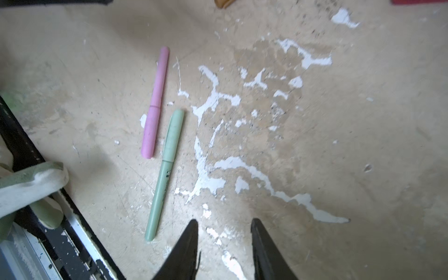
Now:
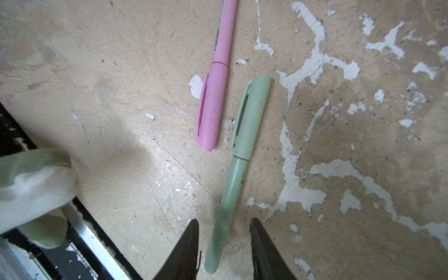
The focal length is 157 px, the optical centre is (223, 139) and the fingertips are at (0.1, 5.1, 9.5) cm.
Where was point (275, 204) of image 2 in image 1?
[192, 191]
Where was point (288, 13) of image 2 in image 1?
[196, 72]
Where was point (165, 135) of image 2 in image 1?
[125, 153]
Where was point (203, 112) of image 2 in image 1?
[144, 135]
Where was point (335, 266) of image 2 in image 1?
[235, 232]
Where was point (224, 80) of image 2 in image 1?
[157, 115]
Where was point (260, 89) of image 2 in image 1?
[175, 118]
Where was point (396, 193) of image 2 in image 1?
[271, 175]
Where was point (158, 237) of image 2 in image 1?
[118, 220]
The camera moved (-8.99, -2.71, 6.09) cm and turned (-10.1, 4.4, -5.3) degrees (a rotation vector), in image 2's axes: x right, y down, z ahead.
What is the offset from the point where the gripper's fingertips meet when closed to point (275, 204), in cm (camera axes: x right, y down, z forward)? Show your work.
Match in image 1: (192, 191)
Lens distortion: small
Corrected for the turn = (192, 191) rotated by (10.1, -4.4, 5.3) degrees = (177, 159)
Shift in x = 177 - 275 = -98 px
Pixels from centre = 177 - 223 = -46 px
Depth = (focal length × move right - pixels from centre × move ahead) / shift = (157 × (-8.99) - (-46) × 6.09) / (-98) = (-1411.43 - (-280.14)) / (-98) = -1131.29 / (-98) = 11.5 cm
Right of the camera ≈ 3.8 cm
Down from the camera ≈ 4.4 cm
Offset = (right, down, depth) - fingertips = (3.8, 4.4, 11.5) - (0.1, 5.1, 9.5) = (3.7, -0.7, 2.0) cm
Would the fingertips close on that exact spot? no
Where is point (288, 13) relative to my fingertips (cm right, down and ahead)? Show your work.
Match in image 1: (196, 72)
Lens distortion: small
Corrected for the turn = (196, 72) rotated by (10.1, -4.4, 5.3) degrees = (188, 32)
Shift in x = 188 - 288 = -100 px
Pixels from centre = 188 - 223 = -35 px
Depth = (focal length × move right - pixels from centre × move ahead) / shift = (157 × (-8.99) - (-35) × 6.09) / (-100) = (-1411.43 - (-213.15)) / (-100) = -1198.28 / (-100) = 12.0 cm
Right of the camera ≈ 5.0 cm
Down from the camera ≈ -9.0 cm
Offset = (right, down, depth) - fingertips = (5.0, -9.0, 12.0) - (0.1, 5.1, 9.5) = (4.9, -14.1, 2.5) cm
Would the fingertips close on that exact spot? no
